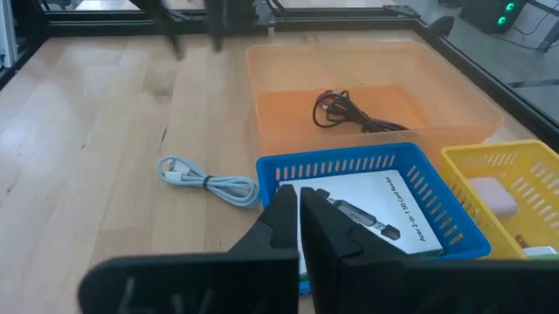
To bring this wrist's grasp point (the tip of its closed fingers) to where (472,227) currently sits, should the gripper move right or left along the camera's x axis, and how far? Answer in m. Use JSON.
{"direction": "right", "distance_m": 0.131}

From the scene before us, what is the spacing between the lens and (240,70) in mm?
454

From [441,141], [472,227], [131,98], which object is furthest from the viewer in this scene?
[131,98]

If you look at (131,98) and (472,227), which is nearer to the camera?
(472,227)

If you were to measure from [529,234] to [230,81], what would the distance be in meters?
0.400

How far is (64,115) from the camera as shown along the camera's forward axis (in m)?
0.355

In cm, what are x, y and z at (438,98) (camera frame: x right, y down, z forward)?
(21.0, -7.7, 36.9)

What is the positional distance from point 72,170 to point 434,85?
449 mm

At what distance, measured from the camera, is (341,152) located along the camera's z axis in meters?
0.259

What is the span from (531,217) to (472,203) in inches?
4.04

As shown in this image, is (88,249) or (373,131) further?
(373,131)

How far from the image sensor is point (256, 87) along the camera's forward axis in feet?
1.328

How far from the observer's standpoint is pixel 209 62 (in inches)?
18.37

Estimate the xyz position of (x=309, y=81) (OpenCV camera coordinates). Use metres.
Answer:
(0.045, -0.112, 0.416)

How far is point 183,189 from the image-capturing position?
0.285 m

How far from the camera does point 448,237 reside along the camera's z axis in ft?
0.726

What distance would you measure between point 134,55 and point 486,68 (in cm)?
57.9

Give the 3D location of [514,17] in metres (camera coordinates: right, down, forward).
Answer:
(2.377, -1.408, 2.823)

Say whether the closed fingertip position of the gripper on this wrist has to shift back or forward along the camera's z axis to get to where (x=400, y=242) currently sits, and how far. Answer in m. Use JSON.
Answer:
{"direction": "forward", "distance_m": 0.111}

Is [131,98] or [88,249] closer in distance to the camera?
[88,249]

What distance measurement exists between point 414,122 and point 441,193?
0.177m

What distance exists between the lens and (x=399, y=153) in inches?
10.64

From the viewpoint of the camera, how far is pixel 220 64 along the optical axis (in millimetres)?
464

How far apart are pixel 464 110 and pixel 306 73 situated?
206 millimetres

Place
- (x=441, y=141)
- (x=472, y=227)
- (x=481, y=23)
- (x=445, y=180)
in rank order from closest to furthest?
1. (x=472, y=227)
2. (x=445, y=180)
3. (x=441, y=141)
4. (x=481, y=23)

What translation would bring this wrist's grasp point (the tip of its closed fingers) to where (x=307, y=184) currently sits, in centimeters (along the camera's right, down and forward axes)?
(1.5, 0.6, 15.1)

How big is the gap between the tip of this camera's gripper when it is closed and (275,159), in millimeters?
138
